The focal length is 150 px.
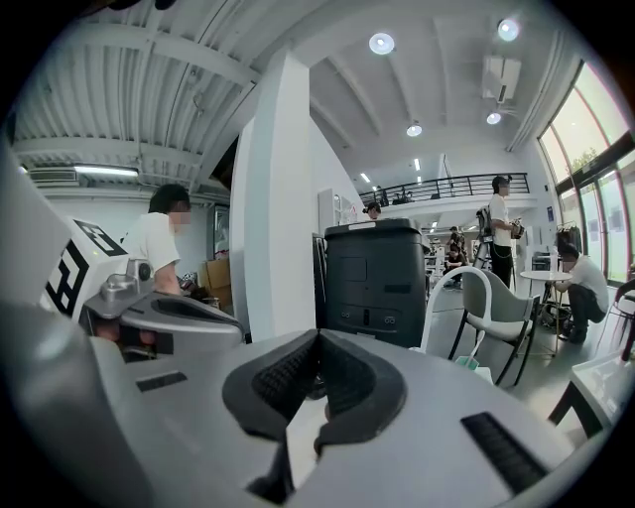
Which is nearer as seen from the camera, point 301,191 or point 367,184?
point 301,191

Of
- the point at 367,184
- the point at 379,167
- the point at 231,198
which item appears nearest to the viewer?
the point at 231,198

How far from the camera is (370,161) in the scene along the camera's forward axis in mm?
5223

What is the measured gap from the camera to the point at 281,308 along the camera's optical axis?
536mm

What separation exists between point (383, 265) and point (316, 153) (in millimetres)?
2430

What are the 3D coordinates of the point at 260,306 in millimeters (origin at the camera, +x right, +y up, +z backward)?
(-234, -206, -550)

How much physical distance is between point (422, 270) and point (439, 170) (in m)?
6.61

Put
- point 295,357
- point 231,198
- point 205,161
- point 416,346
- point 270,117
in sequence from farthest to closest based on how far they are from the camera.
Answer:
point 205,161
point 231,198
point 416,346
point 270,117
point 295,357

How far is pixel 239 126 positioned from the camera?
1254 mm

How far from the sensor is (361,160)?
5.34 metres

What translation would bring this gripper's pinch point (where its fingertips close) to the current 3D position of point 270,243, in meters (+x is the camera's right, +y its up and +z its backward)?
(-0.167, 0.089, -0.404)

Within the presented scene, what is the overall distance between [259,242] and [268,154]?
1.183ft

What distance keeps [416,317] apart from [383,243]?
39.5 centimetres

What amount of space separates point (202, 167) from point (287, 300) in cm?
257.5

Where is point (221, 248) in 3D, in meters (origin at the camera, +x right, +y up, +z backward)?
(-1.349, 0.072, -1.848)

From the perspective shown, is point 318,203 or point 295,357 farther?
point 318,203

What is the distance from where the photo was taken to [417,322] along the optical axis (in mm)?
610

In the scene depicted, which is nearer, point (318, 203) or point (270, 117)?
point (270, 117)

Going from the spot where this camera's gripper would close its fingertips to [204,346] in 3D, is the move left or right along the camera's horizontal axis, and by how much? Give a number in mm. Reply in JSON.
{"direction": "left", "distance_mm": 77}

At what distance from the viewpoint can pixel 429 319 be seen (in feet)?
1.04

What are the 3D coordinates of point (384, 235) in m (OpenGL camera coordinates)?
(0.306, 0.086, -0.673)

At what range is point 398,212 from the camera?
17.012ft

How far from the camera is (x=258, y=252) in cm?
54.8

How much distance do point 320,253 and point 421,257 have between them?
72.4cm

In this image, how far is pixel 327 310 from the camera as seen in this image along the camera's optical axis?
2.774 ft

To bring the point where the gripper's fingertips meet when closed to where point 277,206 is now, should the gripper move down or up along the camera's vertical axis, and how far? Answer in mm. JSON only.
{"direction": "up", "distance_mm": 229}

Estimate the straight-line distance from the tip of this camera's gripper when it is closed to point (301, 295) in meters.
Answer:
0.54
